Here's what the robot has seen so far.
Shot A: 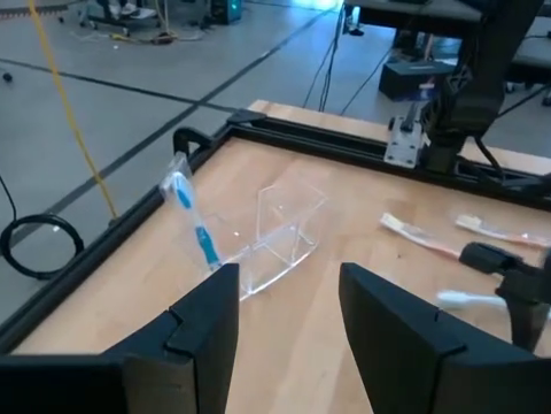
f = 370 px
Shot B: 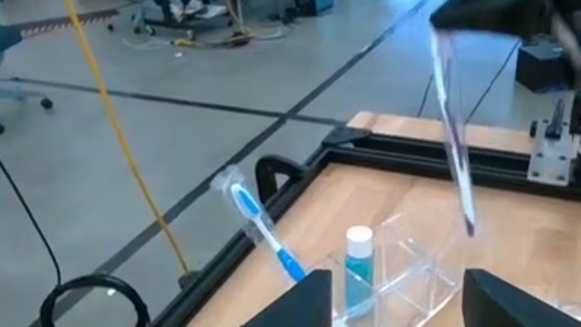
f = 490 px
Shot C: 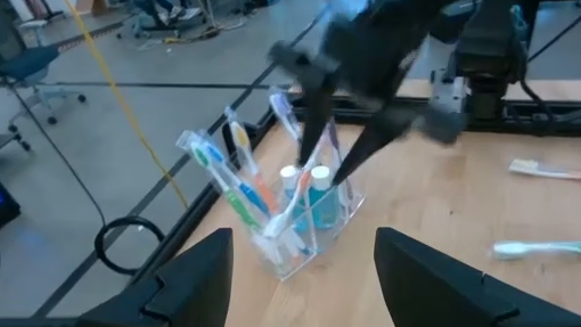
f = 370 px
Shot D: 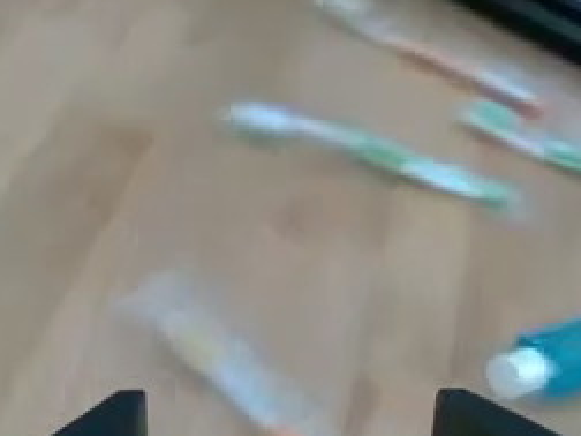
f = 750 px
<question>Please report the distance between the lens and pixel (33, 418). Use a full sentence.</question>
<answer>The camera's distance to pixel (33, 418) comes out to 0.9 feet.</answer>
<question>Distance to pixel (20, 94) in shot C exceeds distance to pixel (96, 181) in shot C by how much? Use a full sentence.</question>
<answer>The distance from the camera to pixel (20, 94) in shot C minus the distance to pixel (96, 181) in shot C comes out to 3.6 feet.</answer>
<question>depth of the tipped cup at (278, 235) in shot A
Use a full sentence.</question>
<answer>The distance between the lens and the tipped cup at (278, 235) in shot A is 1.6 feet.</answer>
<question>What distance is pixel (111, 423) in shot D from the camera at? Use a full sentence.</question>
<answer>The depth of pixel (111, 423) in shot D is 0.3 feet.</answer>
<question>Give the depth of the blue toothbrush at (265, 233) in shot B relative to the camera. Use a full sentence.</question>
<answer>Seen from the camera, the blue toothbrush at (265, 233) in shot B lies at a depth of 1.3 feet.</answer>
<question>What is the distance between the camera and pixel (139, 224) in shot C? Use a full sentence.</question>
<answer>Pixel (139, 224) in shot C appears at a camera distance of 4.9 feet.</answer>
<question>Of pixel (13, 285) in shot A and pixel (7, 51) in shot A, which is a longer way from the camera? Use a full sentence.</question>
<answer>Comparing pixel (13, 285) in shot A with pixel (7, 51) in shot A, the object at greater depth is pixel (7, 51) in shot A.</answer>
